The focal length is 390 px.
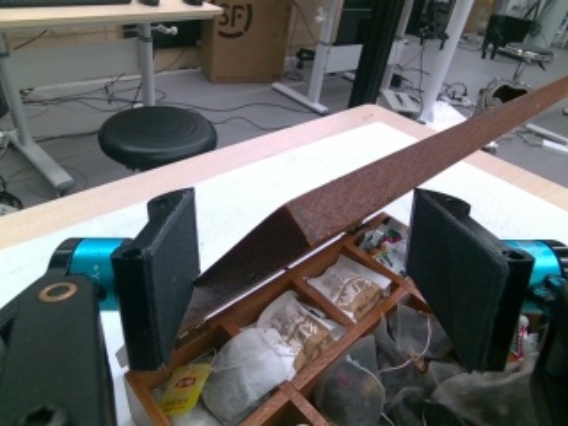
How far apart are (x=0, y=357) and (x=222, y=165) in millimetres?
445

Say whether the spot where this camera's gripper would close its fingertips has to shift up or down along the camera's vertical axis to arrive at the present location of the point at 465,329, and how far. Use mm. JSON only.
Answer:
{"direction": "down", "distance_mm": 18}

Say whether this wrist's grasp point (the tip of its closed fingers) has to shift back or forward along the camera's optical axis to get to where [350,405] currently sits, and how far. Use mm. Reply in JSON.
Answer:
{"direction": "forward", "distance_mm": 104}

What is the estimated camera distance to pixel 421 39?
322.4 centimetres

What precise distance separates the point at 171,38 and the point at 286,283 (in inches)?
100.37

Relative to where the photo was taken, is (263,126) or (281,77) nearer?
(263,126)

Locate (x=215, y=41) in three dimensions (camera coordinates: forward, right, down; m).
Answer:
(2.333, -0.419, -1.046)

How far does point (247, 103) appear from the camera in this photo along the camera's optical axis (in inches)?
91.50

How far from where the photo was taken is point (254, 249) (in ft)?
0.29

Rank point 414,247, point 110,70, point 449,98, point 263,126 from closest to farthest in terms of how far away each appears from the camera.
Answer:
1. point 414,247
2. point 110,70
3. point 263,126
4. point 449,98

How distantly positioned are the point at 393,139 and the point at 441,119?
6.185ft

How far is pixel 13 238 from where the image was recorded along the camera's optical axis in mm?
343

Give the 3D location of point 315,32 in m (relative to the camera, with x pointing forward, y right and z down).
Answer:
(2.848, 0.226, -1.331)

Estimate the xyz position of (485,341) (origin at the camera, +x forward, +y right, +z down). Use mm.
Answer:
(78, 40, 26)

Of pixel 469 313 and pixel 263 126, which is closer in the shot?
pixel 469 313

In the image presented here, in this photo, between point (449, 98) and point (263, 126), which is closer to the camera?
point (263, 126)

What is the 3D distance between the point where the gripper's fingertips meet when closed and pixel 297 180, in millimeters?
379

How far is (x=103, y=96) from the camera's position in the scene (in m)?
2.17

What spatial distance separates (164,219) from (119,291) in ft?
0.06

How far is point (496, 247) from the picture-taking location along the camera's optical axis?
3.07 inches

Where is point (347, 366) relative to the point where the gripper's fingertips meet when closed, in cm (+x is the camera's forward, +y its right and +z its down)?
(12.0, 3.2, 8.5)

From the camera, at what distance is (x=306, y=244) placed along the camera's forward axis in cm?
8.1

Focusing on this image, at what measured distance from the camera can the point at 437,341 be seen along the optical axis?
0.26 meters

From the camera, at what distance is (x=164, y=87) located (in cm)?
236.2

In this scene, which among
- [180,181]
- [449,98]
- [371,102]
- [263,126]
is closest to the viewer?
[180,181]

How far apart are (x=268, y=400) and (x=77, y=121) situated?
2.06 meters

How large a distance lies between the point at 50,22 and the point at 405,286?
49.01 inches
